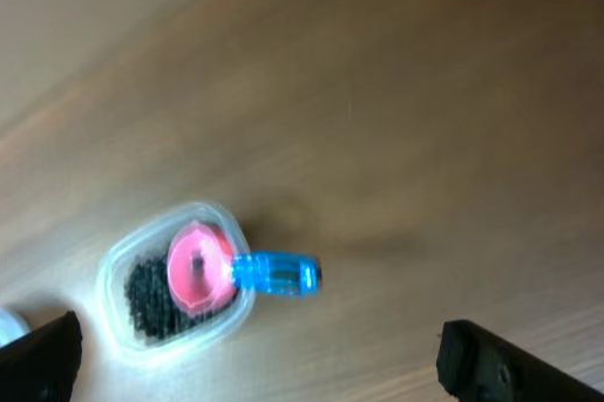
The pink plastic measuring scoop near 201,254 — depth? Roughly 36.0 centimeters.
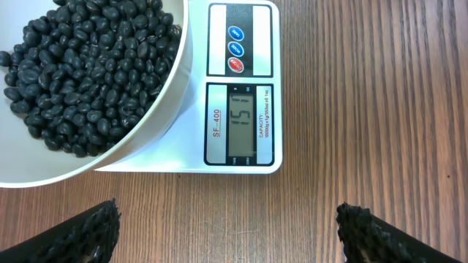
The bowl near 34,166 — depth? Roughly 14.4 centimeters.
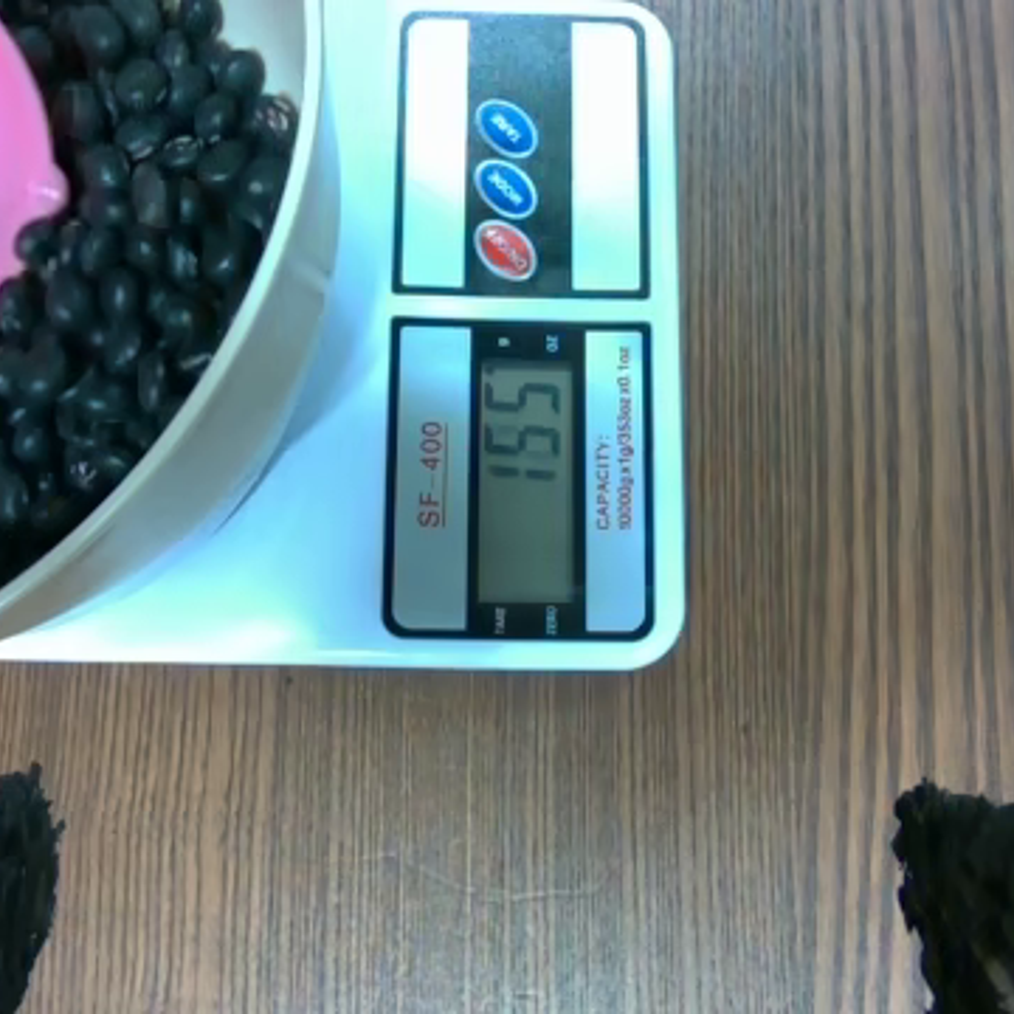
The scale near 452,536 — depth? Roughly 19.0 centimeters.
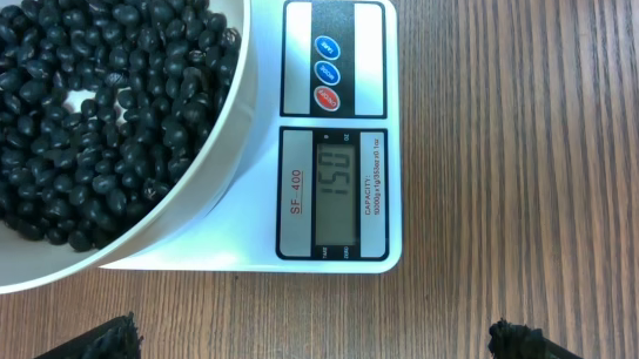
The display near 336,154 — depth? Roughly 19.5 centimeters.
